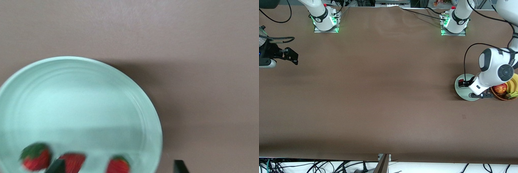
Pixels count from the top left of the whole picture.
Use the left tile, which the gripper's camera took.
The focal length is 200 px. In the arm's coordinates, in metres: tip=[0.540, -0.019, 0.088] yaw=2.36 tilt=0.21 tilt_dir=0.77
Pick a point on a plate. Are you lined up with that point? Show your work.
Plate: at (77, 86)
Where the gripper would land: (124, 122)
Offset right in the image ≈ -0.054 m
Offset up in the image ≈ 0.045 m
Image right, in the arm's axes = (cos(yaw), sin(yaw)) = (cos(2.36), sin(2.36)) = (-0.710, 0.704)
Image up, in the arm's axes = (-sin(yaw), cos(yaw)) = (-0.704, -0.710)
Move = offset right × image right + offset up × image up = -0.054 × (-0.710, 0.704) + 0.045 × (-0.704, -0.710) = (0.007, -0.070) m
Goal = tip + move = (0.540, -0.019) + (0.007, -0.070) = (0.547, -0.089) m
Distance to move = √(0.007² + (-0.070)²) = 0.070 m
Lined up (within 0.02 m)? 0.070 ≥ 0.02, so no
